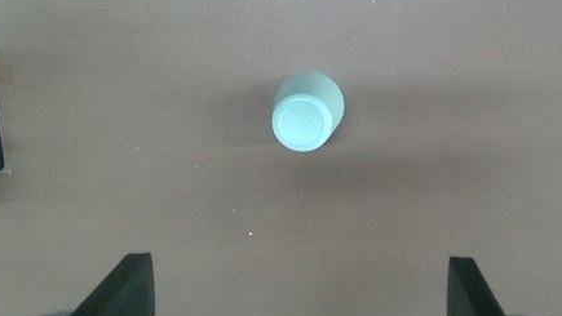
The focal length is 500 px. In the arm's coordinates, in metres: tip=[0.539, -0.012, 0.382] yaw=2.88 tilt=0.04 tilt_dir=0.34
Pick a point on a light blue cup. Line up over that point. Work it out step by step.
Light blue cup: at (308, 110)
Spot straight below the gripper: (338, 95)
Error right in the picture ~ -0.026 m
Error up in the picture ~ -0.004 m
Picture right, in the arm's axes = (cos(yaw), sin(yaw)) = (cos(2.88), sin(2.88)) = (-0.966, 0.259)
Picture up, in the arm's axes = (-sin(yaw), cos(yaw)) = (-0.259, -0.966)
Move = error right * picture right + error up * picture up = -0.026 * (-0.966, 0.259) + (-0.004) * (-0.259, -0.966) = (0.026, -0.003) m
New position = tip + move = (0.539, -0.012) + (0.026, -0.003) = (0.565, -0.015) m
Length of the move = sqrt(0.026**2 + (-0.003)**2) = 0.026 m
Lined up to begin with (within 0.02 m)? 0.026 >= 0.02, so no
